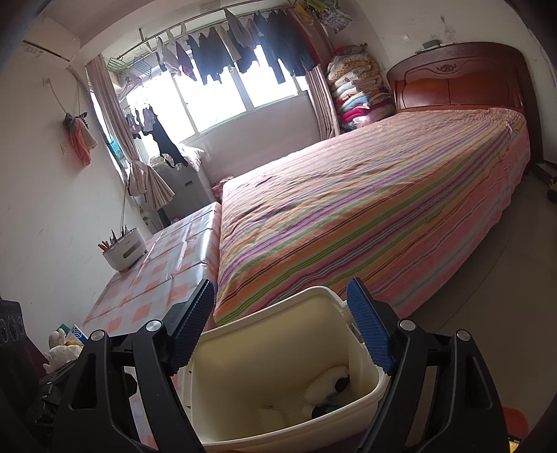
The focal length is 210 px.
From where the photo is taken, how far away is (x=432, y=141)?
24.53 inches

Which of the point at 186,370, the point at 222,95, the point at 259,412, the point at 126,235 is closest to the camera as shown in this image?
the point at 186,370

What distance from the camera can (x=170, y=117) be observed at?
226.3 cm

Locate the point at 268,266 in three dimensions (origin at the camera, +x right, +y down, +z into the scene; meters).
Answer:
(-0.020, 0.067, 0.371)

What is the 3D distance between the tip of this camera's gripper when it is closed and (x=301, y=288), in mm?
257

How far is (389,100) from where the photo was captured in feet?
6.342

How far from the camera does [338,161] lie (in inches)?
32.03

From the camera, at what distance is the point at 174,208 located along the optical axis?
211.3cm

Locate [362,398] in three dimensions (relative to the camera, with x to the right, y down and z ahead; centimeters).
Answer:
(6.5, 13.3, 11.9)

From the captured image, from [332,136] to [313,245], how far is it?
2.624 meters

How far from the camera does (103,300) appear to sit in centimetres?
54.2

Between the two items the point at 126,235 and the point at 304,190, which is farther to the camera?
the point at 126,235

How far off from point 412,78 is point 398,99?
0.320 m

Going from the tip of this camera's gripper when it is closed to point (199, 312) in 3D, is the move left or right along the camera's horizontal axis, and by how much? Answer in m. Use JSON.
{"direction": "left", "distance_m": 0.039}

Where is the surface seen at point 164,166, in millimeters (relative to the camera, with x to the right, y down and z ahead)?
(-1139, -613, 1833)

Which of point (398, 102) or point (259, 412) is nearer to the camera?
point (259, 412)

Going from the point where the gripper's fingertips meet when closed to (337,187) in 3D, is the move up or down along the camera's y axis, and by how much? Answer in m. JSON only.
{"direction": "up", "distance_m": 0.143}

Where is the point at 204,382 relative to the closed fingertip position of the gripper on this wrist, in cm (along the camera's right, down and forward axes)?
(-10.0, 16.5, 8.4)

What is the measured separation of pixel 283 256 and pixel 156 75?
264.2cm

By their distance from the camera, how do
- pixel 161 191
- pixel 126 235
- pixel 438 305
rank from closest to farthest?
pixel 438 305 → pixel 126 235 → pixel 161 191

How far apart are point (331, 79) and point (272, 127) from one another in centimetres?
103.7

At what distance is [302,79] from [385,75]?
116.4 centimetres

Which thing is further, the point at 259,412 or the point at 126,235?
the point at 126,235

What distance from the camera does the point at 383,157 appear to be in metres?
0.643

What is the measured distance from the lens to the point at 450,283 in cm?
53.5

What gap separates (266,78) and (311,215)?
281.4 cm

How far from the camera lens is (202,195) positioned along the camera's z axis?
2.185m
